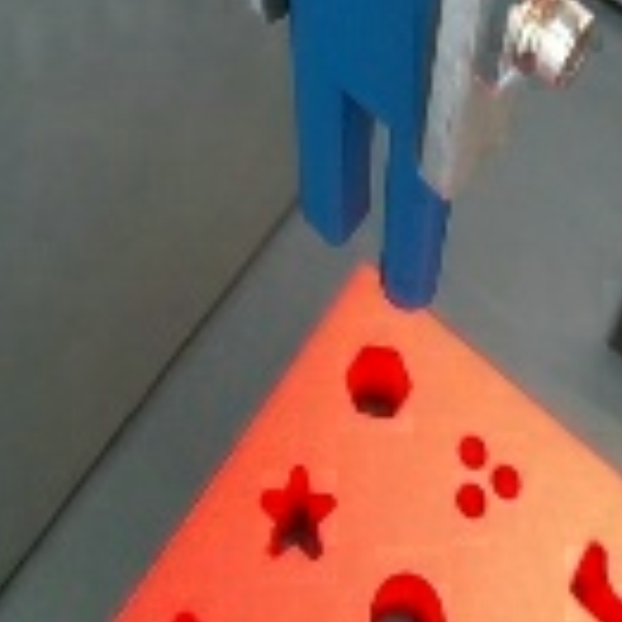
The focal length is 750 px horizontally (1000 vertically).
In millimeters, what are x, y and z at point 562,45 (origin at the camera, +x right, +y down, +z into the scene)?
(36, -28, 102)

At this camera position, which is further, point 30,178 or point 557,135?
point 557,135

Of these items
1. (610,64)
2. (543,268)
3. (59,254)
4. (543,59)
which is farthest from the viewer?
(610,64)

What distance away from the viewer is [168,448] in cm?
45.1

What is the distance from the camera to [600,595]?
0.374m

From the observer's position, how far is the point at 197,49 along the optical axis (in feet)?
1.520

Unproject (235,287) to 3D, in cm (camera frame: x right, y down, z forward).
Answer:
(-5.0, -1.3, 49.5)

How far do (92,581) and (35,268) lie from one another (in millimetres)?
133

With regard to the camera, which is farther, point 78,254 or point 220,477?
point 78,254

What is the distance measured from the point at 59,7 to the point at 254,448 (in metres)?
0.215

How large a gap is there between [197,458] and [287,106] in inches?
7.35

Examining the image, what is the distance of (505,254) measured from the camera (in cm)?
50.3

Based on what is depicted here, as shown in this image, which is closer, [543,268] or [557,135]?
[543,268]

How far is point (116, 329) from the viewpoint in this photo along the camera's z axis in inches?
17.51

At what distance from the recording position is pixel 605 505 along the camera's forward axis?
1.250ft

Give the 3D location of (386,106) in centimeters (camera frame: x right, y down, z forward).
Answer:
(1.5, -2.9, 14.0)

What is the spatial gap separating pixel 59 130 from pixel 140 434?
143mm

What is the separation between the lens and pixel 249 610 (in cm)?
36.5

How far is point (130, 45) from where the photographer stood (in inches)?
17.23

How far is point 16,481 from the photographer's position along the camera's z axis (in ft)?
1.368

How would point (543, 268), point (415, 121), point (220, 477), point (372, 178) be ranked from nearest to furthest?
point (415, 121) → point (220, 477) → point (543, 268) → point (372, 178)

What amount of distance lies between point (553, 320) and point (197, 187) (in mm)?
238

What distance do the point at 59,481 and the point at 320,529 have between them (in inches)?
6.14
